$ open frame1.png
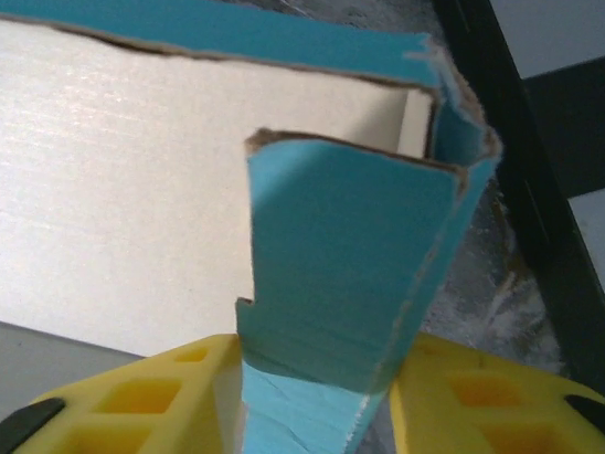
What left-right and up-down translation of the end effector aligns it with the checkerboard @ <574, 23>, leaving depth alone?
right by 3.3 inches, then up by 2.4 inches
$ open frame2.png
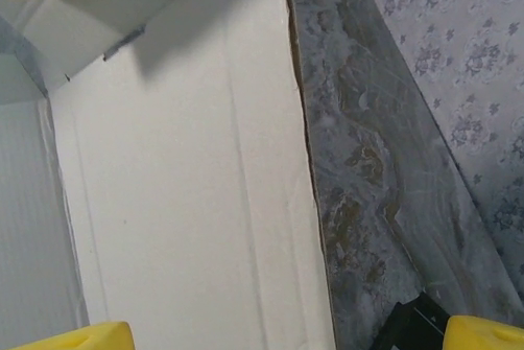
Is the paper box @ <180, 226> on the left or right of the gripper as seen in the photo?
left
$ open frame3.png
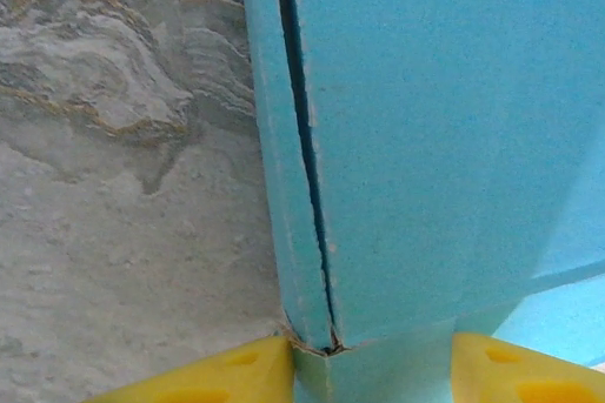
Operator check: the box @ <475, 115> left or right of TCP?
right
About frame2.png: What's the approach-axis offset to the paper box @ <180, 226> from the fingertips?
2.2 inches
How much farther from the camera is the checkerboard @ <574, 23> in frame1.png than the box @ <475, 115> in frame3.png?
1.8 inches
